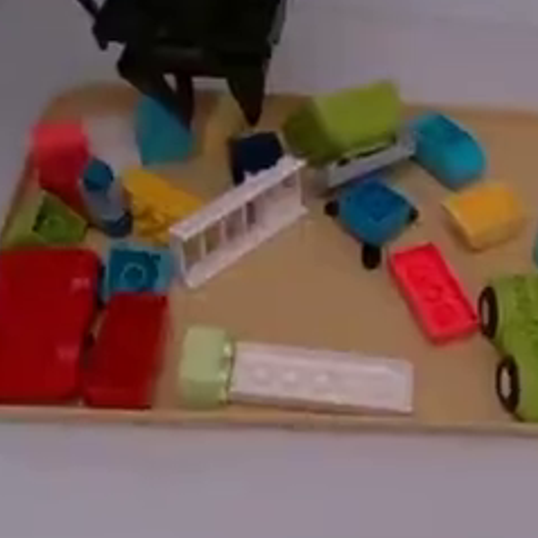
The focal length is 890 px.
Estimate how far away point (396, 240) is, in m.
0.560
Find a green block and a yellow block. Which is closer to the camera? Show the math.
Green block: at (206, 362), depth ~ 44.8 cm
Yellow block: at (487, 215), depth ~ 55.7 cm
Depths: 44.8 < 55.7
Closer to the camera: green block
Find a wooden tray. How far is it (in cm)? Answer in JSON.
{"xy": [301, 290], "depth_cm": 52.5}
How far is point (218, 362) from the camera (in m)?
0.450
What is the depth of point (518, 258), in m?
0.561
